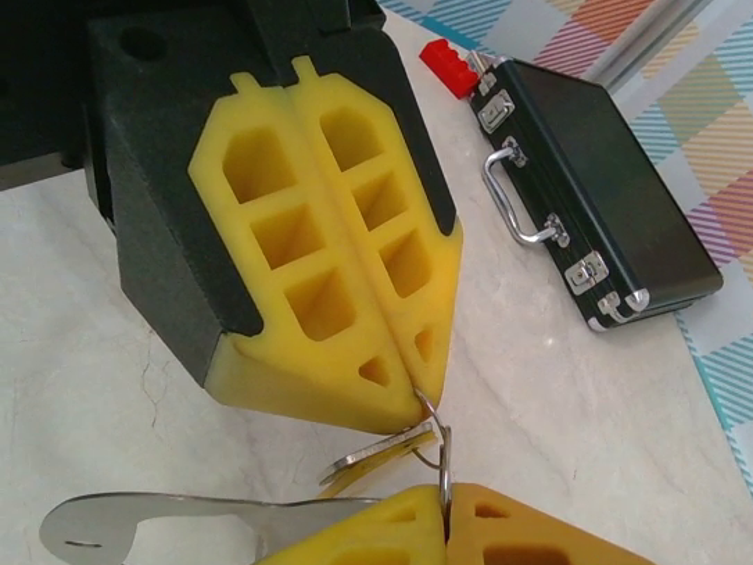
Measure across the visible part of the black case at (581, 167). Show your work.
Real size ~ 29.5 cm
Edge pixels: (524, 63), (661, 312)
Apparent size = sqrt((661 - 524)**2 + (312 - 63)**2) = 284 px
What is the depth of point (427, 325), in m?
0.102
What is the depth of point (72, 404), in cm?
24.9
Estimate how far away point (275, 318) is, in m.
0.083
